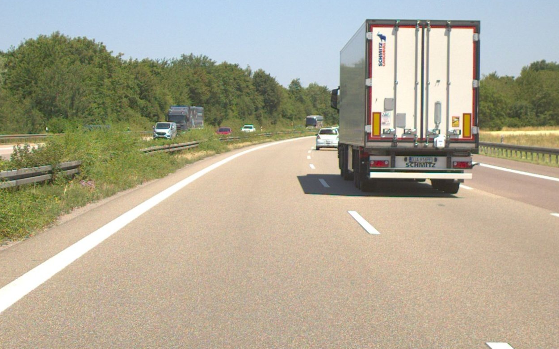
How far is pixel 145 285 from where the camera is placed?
14.6 meters

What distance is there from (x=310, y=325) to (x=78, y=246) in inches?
301

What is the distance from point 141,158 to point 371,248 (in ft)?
89.5

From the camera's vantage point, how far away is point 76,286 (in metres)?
14.4

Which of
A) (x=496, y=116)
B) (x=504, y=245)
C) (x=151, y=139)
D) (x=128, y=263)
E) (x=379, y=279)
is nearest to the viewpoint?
(x=379, y=279)

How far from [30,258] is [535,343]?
793 cm

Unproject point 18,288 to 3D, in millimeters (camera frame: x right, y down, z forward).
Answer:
(-2421, 1050, 14216)

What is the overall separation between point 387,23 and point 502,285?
1863cm

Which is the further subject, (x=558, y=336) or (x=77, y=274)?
(x=77, y=274)

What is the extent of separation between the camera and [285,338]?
438 inches

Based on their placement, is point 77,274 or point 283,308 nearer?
point 283,308

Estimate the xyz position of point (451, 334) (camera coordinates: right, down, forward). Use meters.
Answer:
(1.27, 1.18, 11.39)

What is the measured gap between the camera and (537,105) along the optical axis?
33643 mm

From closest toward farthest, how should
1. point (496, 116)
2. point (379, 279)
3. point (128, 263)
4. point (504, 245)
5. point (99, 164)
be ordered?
point (379, 279) → point (128, 263) → point (504, 245) → point (496, 116) → point (99, 164)

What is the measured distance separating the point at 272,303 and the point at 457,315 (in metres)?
1.67

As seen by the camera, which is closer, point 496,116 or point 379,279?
point 379,279

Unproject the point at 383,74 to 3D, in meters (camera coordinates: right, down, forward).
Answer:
(2.26, -2.17, 33.38)

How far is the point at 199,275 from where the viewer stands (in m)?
15.6

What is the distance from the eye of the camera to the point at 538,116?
1322 inches

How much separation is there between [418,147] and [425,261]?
16.2 meters

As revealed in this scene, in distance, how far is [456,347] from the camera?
10.7 meters

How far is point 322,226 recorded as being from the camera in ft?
77.3

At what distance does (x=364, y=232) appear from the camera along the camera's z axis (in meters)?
22.2
